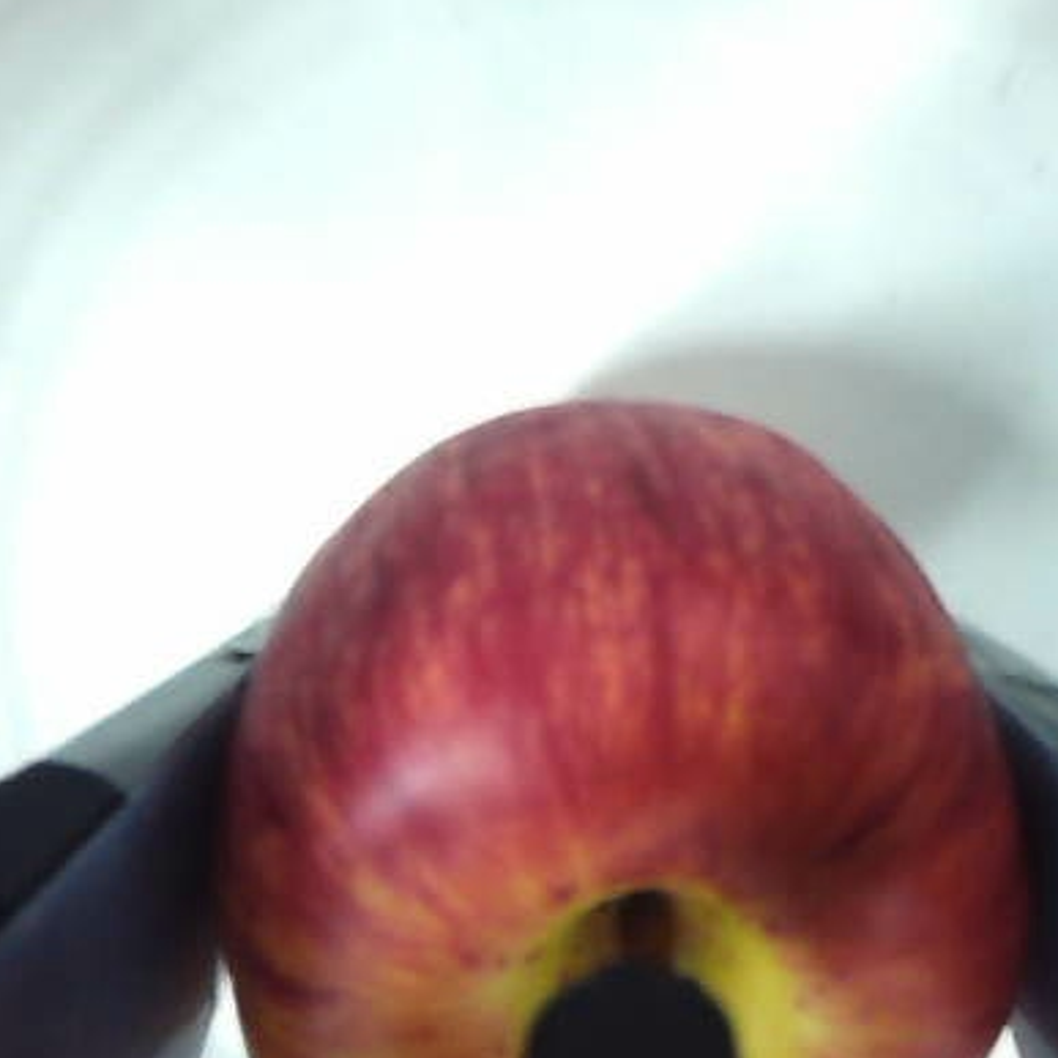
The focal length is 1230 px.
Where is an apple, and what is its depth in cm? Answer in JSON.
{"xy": [611, 693], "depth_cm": 8.4}
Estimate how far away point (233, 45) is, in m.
0.151
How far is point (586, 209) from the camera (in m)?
0.151
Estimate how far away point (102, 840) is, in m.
0.089
